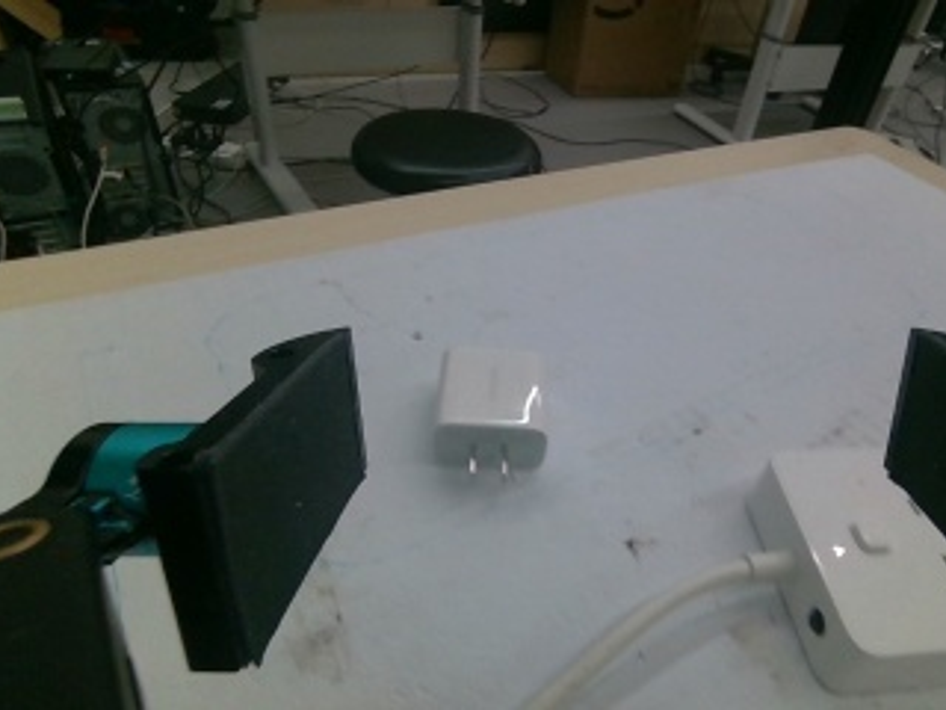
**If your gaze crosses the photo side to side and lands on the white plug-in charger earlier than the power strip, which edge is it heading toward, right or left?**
right

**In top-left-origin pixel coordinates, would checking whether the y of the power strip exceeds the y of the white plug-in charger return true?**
yes

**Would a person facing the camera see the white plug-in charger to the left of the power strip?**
no

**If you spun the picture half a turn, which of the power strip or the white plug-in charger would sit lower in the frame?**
the white plug-in charger

